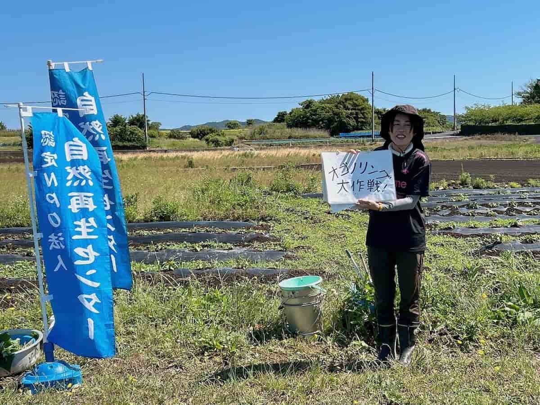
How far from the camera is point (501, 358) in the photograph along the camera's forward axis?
3.05 metres

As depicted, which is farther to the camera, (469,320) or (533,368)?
(469,320)

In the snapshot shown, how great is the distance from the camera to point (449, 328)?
3.49 metres

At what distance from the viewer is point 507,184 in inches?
510

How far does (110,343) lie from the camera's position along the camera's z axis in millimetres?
2803

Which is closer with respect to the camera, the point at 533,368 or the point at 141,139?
the point at 533,368

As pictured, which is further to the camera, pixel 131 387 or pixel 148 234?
pixel 148 234

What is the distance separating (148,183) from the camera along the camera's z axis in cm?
1378

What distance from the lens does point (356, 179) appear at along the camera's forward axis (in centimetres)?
300

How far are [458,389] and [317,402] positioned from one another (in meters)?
0.84

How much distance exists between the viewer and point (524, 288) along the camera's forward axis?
12.2ft

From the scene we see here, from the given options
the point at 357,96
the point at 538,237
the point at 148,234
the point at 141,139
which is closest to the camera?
the point at 538,237

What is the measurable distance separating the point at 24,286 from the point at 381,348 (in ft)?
12.8

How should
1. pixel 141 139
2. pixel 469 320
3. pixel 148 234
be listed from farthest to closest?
pixel 141 139
pixel 148 234
pixel 469 320

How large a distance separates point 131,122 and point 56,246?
48.8m

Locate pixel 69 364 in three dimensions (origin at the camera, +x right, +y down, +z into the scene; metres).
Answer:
(-1.31, 1.06, 2.97)

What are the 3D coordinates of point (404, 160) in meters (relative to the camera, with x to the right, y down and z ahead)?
(0.89, -0.28, 3.00)

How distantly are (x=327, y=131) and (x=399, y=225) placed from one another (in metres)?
56.1

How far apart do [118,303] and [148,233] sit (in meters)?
3.91

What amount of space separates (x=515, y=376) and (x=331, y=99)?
6249cm

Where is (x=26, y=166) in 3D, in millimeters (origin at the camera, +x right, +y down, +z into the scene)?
(-1521, -226, 2830)

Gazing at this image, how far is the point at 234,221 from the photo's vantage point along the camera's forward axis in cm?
870

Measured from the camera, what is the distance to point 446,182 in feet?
44.2
